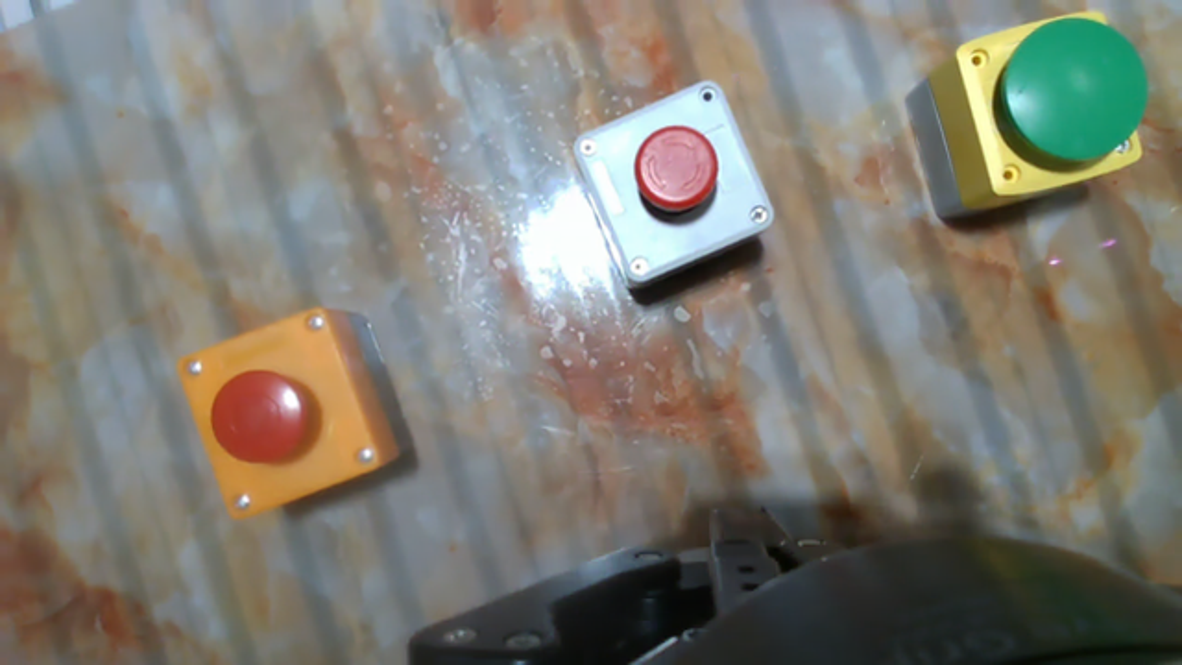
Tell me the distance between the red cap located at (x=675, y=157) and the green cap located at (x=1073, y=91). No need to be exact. 170 mm
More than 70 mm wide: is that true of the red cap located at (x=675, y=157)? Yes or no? No
